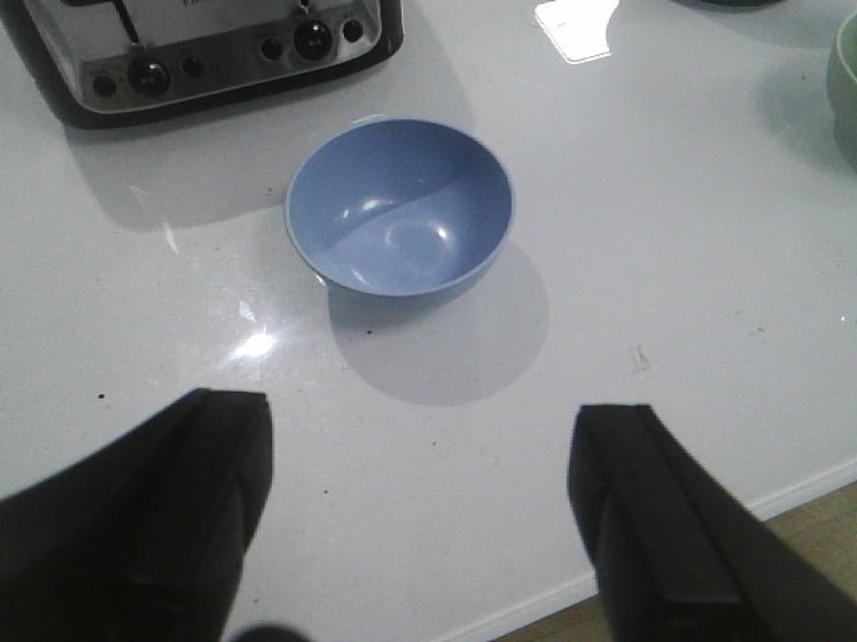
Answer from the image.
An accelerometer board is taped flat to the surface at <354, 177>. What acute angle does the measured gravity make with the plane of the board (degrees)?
26°
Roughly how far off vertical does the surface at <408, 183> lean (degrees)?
37°
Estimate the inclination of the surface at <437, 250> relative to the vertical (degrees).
88°
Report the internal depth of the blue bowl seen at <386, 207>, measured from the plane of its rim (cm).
5.4 centimeters
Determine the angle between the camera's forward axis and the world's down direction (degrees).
30°
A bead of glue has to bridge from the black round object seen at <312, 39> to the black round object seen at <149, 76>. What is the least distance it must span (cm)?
8.8 centimeters
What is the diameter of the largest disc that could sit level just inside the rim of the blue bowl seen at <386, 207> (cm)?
12.5 centimeters
